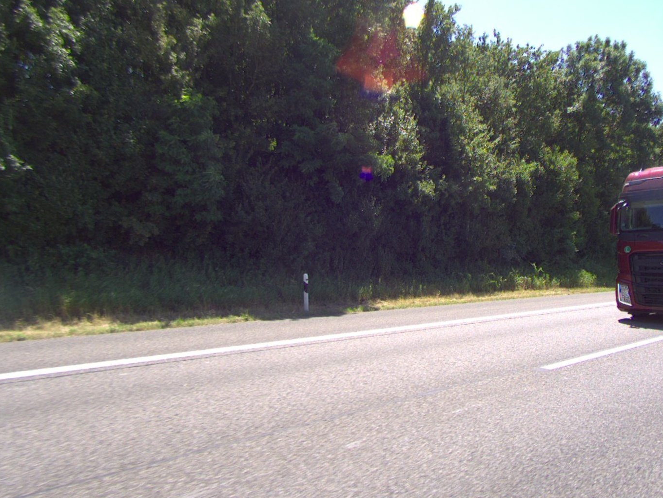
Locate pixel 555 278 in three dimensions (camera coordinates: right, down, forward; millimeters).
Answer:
(11469, 1433, 24254)

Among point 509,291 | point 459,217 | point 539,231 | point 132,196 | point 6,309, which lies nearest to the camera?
point 6,309

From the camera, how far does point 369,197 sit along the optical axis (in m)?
19.2

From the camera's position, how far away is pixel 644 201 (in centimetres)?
1188

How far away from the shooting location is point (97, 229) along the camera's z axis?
46.4ft

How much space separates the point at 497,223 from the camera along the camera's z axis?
22.7 metres

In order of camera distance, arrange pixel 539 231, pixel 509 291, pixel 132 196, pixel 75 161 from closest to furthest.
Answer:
1. pixel 75 161
2. pixel 132 196
3. pixel 509 291
4. pixel 539 231

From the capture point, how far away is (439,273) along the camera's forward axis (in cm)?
2110

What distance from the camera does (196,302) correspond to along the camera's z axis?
42.6 feet

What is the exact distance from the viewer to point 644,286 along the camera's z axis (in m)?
11.4

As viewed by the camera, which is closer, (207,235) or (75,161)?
(75,161)

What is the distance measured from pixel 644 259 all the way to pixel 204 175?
11.9 m

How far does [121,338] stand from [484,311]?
29.3ft

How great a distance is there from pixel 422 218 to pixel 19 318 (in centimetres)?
1570

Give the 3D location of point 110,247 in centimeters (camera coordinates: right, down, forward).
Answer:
(-656, -3, 1466)

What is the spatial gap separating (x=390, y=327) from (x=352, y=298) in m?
6.19

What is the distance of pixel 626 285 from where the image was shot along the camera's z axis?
11.8 meters

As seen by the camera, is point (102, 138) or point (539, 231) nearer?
point (102, 138)

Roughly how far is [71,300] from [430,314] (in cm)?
853

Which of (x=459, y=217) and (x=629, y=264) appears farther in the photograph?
(x=459, y=217)

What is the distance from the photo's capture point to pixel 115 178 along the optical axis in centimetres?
1372

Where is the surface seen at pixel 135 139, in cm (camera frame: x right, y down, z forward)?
(-528, -285, 1337)

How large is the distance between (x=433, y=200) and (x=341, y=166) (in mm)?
4411
